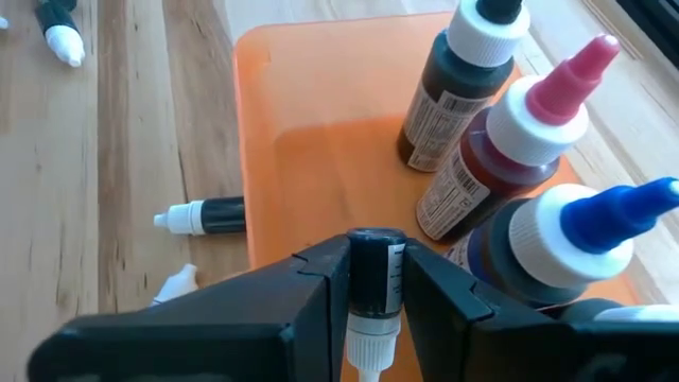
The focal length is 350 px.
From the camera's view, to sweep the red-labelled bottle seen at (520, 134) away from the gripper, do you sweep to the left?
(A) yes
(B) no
(B)
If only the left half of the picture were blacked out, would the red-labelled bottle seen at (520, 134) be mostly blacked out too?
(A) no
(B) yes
(A)
